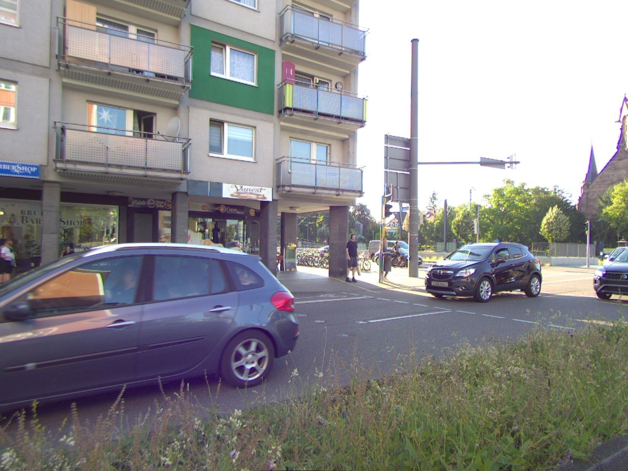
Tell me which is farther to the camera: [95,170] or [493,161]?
[493,161]

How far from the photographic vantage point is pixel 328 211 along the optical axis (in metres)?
17.5

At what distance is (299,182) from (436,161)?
9.18 m

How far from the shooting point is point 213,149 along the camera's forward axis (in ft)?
46.0

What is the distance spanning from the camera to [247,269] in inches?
181

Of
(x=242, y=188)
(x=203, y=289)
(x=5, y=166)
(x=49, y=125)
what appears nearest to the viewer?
(x=203, y=289)

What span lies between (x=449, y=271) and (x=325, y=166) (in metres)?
6.44

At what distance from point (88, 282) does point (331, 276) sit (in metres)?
13.3

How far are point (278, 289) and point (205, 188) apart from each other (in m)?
10.1

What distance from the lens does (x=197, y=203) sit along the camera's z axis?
1661 cm

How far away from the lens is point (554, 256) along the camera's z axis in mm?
31787

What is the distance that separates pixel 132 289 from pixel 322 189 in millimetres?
12063

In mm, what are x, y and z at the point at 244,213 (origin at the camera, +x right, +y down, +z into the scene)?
(-3285, -991, 18079)

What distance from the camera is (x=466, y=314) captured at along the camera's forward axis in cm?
831

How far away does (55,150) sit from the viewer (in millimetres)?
11238

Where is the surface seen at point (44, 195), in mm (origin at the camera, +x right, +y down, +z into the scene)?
(-7962, -1140, 11192)

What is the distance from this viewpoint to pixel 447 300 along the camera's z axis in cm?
1077

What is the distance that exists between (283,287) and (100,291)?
184 centimetres

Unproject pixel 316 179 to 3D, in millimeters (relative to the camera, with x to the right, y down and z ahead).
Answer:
(74, -2122, 15360)

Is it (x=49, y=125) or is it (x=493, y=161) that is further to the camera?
(x=493, y=161)

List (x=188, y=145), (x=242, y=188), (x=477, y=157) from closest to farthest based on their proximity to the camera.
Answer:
(x=188, y=145) < (x=242, y=188) < (x=477, y=157)

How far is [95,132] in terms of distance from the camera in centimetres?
1117

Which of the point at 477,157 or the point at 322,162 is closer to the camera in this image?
the point at 322,162
